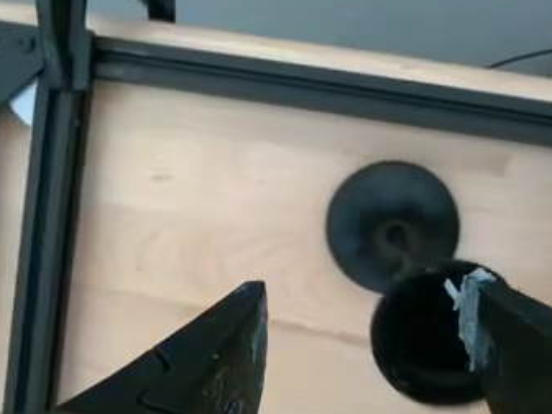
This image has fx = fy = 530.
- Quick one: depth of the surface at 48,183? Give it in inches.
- 11.4 inches
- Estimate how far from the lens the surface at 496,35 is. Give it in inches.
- 40.3 inches
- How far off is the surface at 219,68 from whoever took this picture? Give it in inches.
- 10.5 inches
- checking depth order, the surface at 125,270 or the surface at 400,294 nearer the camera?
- The surface at 400,294
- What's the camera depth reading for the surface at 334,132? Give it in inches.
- 10.8 inches
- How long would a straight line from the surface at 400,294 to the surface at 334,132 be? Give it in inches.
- 6.7 inches
